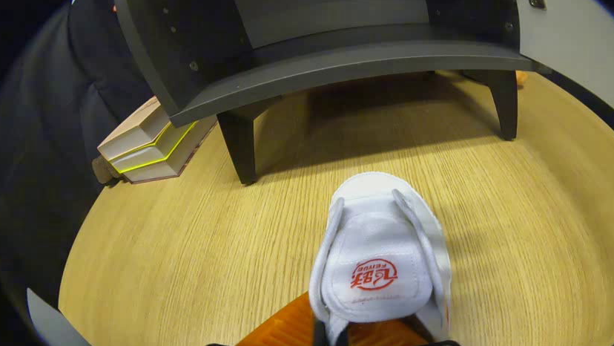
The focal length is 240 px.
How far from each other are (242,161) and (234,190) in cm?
4.7

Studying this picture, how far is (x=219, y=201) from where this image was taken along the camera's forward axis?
27.9cm

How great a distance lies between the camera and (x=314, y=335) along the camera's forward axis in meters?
0.081

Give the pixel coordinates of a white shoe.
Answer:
(380,252)

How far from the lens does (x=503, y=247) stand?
5.19 inches

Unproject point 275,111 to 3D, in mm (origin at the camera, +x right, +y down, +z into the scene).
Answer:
(-59, -131, 432)

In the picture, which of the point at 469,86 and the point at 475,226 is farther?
the point at 469,86

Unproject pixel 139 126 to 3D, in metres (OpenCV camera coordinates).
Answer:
(-0.245, -0.082, 0.289)

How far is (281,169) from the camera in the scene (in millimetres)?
290

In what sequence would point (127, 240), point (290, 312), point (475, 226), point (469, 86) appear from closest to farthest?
point (290, 312) < point (475, 226) < point (127, 240) < point (469, 86)

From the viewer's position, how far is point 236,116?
239 mm

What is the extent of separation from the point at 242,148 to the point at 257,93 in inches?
3.62

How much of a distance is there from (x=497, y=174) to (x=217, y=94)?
27.7 cm

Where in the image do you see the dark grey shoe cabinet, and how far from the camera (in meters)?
(322, 67), 0.173 meters

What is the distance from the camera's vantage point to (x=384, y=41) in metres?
0.221

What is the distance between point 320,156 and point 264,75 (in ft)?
0.429

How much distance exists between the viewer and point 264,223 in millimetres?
230

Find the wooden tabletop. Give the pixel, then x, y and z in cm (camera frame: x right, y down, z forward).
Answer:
[181, 256], at (-14.0, 10.0, 22.7)

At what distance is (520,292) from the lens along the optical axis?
0.098 m

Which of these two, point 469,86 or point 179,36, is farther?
point 469,86
